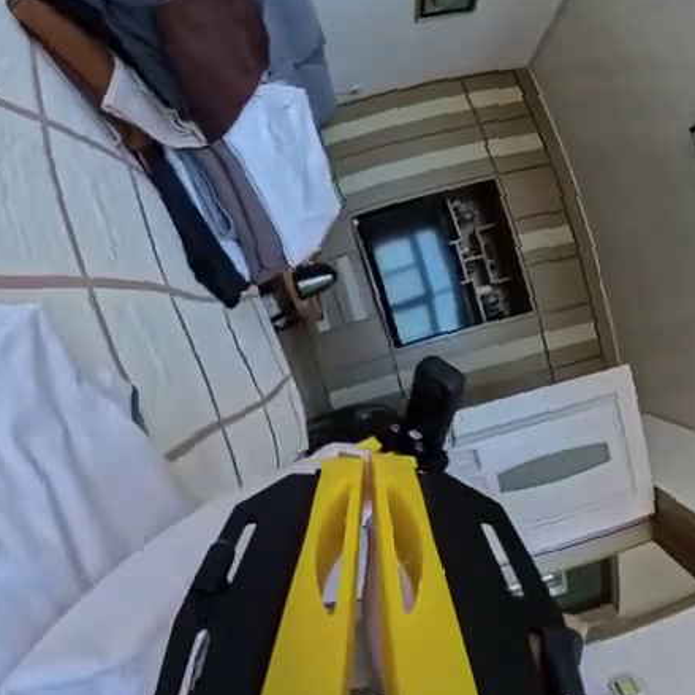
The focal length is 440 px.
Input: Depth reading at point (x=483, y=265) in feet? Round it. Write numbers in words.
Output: twelve feet
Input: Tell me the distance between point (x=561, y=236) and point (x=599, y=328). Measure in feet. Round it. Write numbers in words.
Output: three feet
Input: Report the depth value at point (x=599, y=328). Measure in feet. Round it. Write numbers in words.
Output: twelve feet
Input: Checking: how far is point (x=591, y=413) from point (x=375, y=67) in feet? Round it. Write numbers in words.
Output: ten feet
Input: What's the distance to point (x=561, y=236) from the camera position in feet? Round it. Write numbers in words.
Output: twelve feet
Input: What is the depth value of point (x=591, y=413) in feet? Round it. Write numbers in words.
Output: seven feet
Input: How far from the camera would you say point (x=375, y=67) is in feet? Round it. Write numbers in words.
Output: eleven feet
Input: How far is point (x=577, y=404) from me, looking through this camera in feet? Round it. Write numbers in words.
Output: seven feet
